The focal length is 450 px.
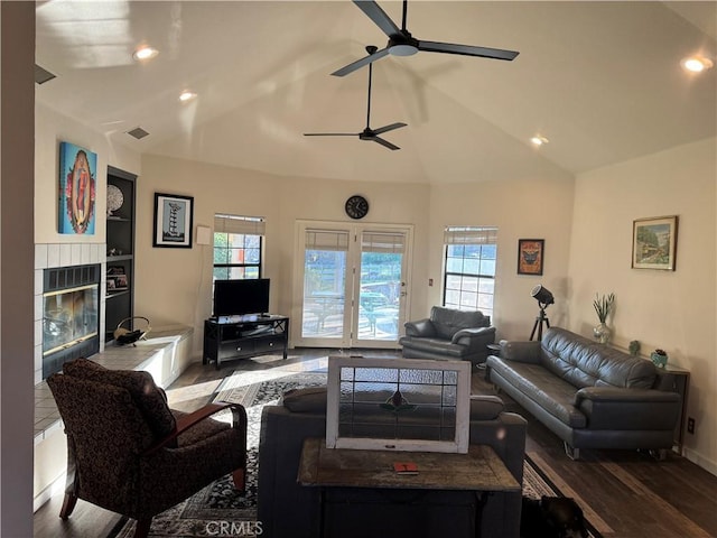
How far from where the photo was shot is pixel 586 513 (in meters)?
2.91

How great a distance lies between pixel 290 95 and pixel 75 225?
2822mm

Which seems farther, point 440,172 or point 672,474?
point 440,172

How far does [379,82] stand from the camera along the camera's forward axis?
17.7 feet

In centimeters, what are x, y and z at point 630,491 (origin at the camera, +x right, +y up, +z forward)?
(193, -158, 321)

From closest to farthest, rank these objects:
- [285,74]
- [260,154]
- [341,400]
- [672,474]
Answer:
1. [341,400]
2. [672,474]
3. [285,74]
4. [260,154]

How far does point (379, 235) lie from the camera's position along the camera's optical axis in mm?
7184

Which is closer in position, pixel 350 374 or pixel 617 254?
pixel 350 374

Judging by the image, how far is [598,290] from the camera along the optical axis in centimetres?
525

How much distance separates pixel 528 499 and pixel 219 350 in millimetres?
4146

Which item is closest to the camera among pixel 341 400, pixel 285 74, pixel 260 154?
pixel 341 400

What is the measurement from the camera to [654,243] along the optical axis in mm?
4305

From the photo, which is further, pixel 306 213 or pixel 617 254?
pixel 306 213

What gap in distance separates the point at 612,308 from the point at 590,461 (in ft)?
6.33

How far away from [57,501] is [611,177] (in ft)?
19.0

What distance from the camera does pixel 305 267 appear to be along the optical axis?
23.0 feet

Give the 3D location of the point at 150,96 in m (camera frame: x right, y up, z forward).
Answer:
(-1.89, 1.56, 4.11)

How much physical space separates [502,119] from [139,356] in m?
4.69

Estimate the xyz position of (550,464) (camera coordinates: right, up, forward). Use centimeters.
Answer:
(152, -155, 358)

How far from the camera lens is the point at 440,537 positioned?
7.64 feet

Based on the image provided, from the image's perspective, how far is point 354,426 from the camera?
2260mm

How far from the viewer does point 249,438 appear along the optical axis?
12.2ft

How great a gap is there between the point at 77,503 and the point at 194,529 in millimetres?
836
